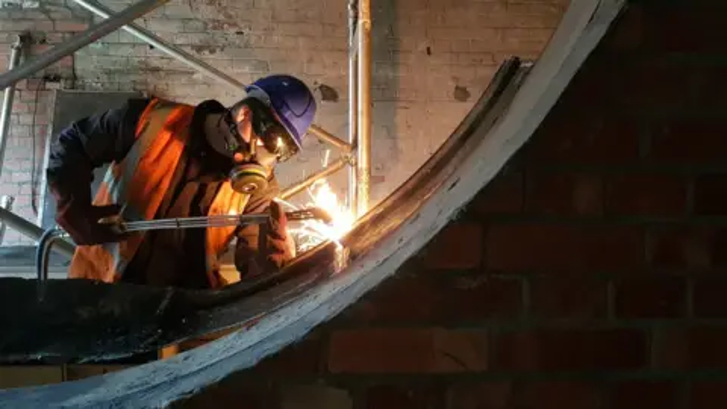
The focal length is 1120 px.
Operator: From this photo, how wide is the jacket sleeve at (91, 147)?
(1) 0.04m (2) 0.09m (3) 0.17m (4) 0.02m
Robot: 3
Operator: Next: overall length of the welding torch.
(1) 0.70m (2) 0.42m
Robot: 1
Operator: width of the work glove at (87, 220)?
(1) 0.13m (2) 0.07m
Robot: 1
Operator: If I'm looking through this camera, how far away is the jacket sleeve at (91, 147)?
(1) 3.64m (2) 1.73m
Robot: 1
